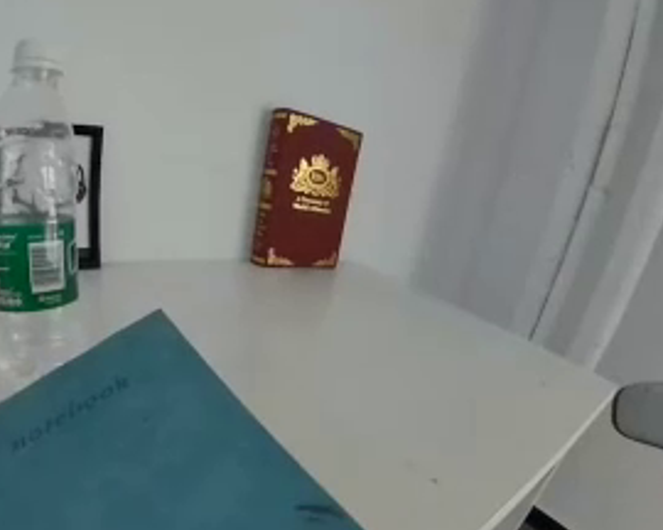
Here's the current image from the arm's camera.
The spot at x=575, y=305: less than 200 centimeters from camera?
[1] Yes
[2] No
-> [1]
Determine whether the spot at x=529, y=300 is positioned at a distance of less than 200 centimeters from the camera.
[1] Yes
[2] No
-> [1]
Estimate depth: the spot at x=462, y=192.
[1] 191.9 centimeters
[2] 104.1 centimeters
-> [2]
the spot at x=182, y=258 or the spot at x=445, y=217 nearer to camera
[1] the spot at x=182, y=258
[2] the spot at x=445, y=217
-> [1]
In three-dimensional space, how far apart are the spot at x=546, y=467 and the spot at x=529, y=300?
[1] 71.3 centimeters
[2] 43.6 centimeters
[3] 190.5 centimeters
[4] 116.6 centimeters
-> [1]
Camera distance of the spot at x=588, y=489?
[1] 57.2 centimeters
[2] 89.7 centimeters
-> [2]
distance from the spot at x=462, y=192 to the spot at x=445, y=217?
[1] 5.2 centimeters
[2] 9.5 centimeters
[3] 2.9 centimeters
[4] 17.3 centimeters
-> [2]
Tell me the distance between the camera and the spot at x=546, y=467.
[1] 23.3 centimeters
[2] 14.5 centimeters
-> [1]
